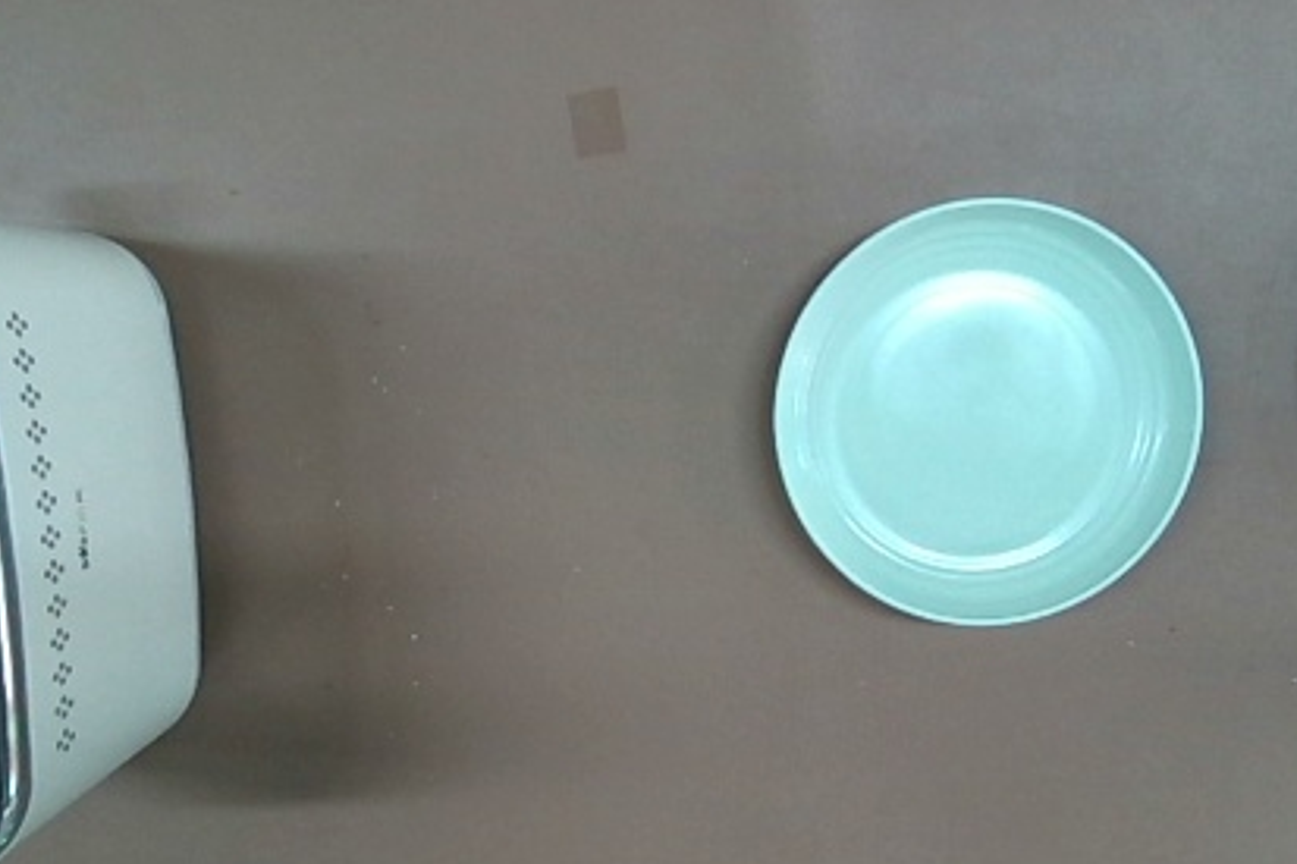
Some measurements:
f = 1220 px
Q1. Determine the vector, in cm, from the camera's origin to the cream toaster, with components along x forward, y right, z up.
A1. (47.8, -23.1, -0.9)

